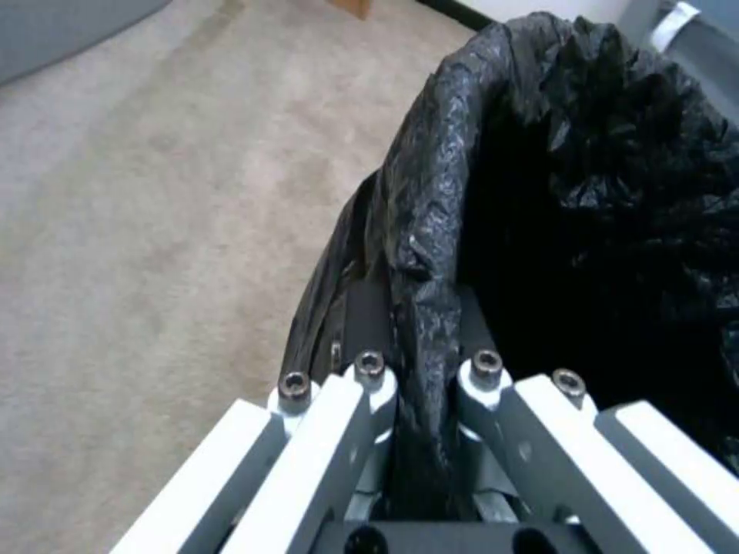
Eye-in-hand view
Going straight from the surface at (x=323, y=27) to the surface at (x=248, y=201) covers 56.7 centimeters.
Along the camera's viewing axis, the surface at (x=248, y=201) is 55.5 centimeters out.
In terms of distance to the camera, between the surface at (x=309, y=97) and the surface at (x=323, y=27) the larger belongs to the surface at (x=323, y=27).
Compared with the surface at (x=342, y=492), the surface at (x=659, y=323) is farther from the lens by 12.8 centimeters.
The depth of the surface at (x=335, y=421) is 7.7 centimeters.
